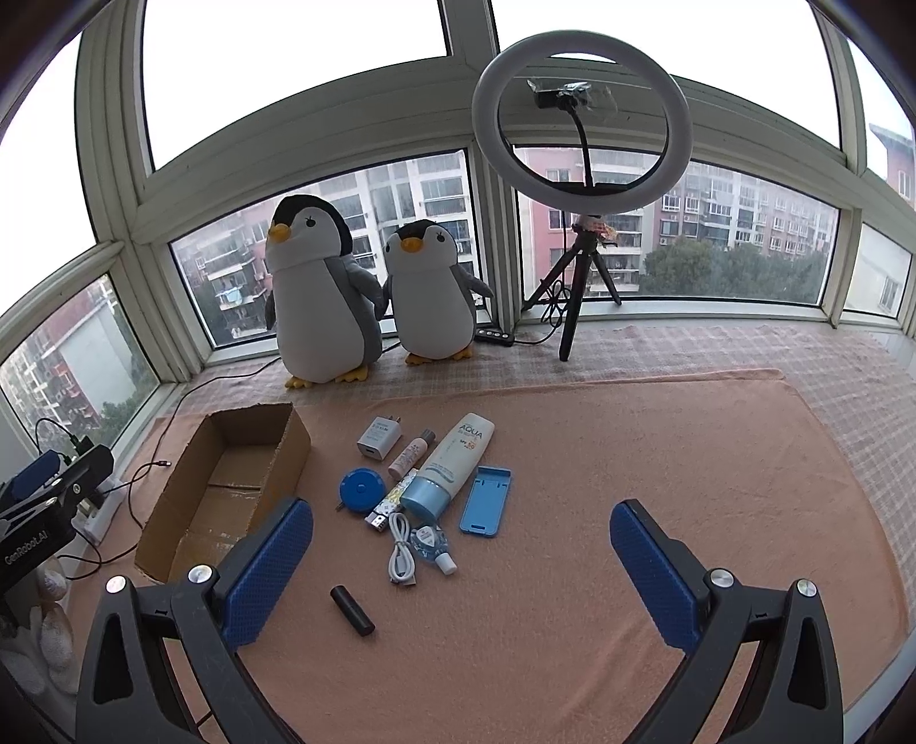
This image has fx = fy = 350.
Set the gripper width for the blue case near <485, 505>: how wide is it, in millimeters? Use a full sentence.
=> The width across the blue case near <485, 505> works out to 37 mm.
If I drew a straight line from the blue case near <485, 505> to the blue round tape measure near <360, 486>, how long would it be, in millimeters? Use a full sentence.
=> The real-world distance between the blue case near <485, 505> and the blue round tape measure near <360, 486> is approximately 133 mm.
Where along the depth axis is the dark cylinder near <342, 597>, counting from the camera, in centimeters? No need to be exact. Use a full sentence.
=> The range from the camera to the dark cylinder near <342, 597> is 27 cm.
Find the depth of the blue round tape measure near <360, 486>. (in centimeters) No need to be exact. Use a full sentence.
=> Along the camera's viewing axis, the blue round tape measure near <360, 486> is 36 cm out.
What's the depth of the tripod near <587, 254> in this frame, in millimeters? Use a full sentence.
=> The tripod near <587, 254> lies at roughly 458 mm from the camera.
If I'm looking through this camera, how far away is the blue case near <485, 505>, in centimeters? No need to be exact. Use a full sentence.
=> The blue case near <485, 505> has a depth from the camera of 34 cm.
